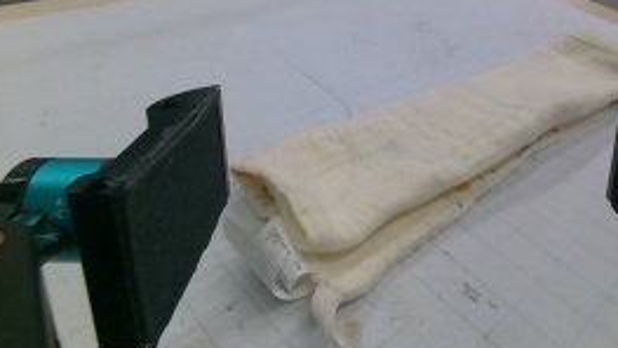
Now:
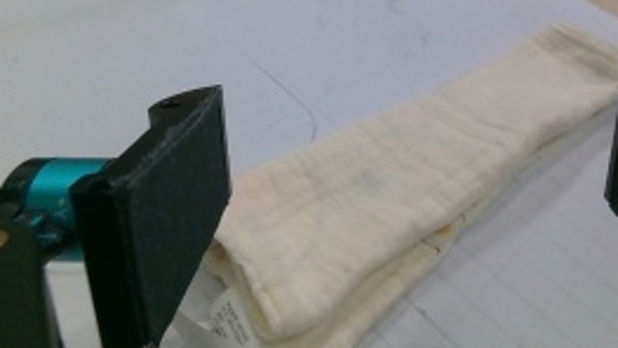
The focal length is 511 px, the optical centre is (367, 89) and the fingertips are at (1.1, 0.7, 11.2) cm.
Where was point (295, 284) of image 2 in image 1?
[330, 216]
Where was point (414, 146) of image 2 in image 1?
[437, 122]
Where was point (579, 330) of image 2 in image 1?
[595, 273]
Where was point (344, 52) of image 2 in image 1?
[376, 61]
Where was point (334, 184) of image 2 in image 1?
[365, 149]
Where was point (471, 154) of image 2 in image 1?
[488, 126]
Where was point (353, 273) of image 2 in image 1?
[381, 210]
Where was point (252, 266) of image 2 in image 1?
[293, 195]
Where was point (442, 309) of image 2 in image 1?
[464, 251]
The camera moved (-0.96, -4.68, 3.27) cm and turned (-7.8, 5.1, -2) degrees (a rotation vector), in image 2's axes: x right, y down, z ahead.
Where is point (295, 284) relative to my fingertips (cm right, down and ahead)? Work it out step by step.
In image 1: (330, 216)
Lens distortion: small
With the camera's turn undone = (330, 216) rotated by (7.8, -5.1, 2) degrees = (282, 143)
Parallax in y = 143 - 284 = -141 px
Pixels from centre = 143 - 89 = 54 px
Depth = (focal length * move down - pixels from centre * move ahead) / parallax = (511 * (-4.68) - 54 * 3.27) / (-141) = (-2391.48 - 176.58) / (-141) = -2568.06 / (-141) = 18.2 cm
Right of the camera = (x - centre x) * depth / focal length = (295 - 367) * 18.2 / 511 = -2.6 cm
Down from the camera = (y - centre y) * depth / focal length = (284 - 89) * 18.2 / 511 = 6.9 cm
Offset = (right, down, depth) - fingertips = (-2.6, 6.9, 18.2) - (1.1, 0.7, 11.2) = (-3.7, 6.2, 7.0) cm
Would closing now pinch that exact spot? no
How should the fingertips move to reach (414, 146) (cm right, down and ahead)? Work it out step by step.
In image 1: (437, 122)
Lens distortion: small
With the camera's turn undone = (437, 122) rotated by (7.8, -5.1, 2) degrees = (391, 54)
Parallax in y = 54 - 146 = -92 px
Pixels from centre = 54 - 89 = -35 px
Depth = (focal length * move down - pixels from centre * move ahead) / parallax = (511 * (-4.68) - (-35) * 3.27) / (-92) = (-2391.48 - (-114.45)) / (-92) = -2277.03 / (-92) = 24.8 cm
Right of the camera = (x - centre x) * depth / focal length = (414 - 367) * 24.8 / 511 = 2.3 cm
Down from the camera = (y - centre y) * depth / focal length = (146 - 89) * 24.8 / 511 = 2.8 cm
Offset = (right, down, depth) - fingertips = (2.3, 2.8, 24.8) - (1.1, 0.7, 11.2) = (1.2, 2.1, 13.6) cm
Would closing now pinch that exact spot? no
